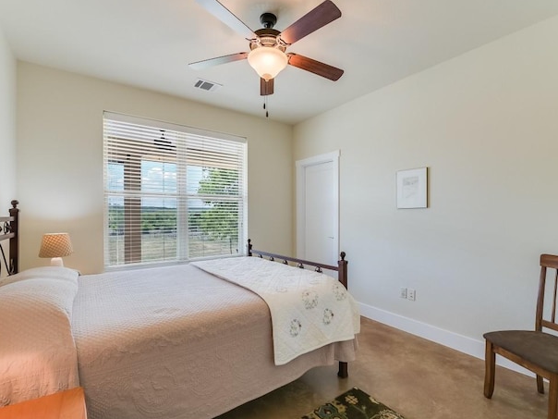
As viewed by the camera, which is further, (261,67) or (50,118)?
(50,118)

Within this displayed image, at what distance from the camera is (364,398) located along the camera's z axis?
6.33ft

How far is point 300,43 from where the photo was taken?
2458 mm

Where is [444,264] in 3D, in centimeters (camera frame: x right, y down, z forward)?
(166, 55, 277)

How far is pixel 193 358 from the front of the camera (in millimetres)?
1429

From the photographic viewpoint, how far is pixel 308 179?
448 cm

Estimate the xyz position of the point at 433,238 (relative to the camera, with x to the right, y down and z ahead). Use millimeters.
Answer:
(1592, 296, 2854)

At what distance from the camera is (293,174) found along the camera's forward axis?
15.2ft

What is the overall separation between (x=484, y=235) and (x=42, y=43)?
13.9 ft

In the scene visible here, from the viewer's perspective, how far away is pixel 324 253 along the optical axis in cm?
414

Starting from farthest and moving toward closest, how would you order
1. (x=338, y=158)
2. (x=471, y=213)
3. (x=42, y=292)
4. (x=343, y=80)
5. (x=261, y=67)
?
(x=338, y=158)
(x=343, y=80)
(x=471, y=213)
(x=261, y=67)
(x=42, y=292)

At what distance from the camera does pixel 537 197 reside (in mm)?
2209

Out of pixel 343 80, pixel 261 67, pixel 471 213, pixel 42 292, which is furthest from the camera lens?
pixel 343 80

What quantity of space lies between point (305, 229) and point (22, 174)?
3469mm

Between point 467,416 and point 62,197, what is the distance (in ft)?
12.8

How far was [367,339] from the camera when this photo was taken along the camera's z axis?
2854mm

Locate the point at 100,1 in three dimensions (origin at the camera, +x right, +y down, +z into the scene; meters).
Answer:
(-1.25, -1.45, 1.97)

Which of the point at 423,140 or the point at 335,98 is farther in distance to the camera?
the point at 335,98

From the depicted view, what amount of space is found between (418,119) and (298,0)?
1788mm

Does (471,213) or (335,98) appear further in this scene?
(335,98)

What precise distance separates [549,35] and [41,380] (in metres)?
3.72

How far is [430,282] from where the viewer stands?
2878 mm

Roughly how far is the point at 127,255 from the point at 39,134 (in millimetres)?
1502
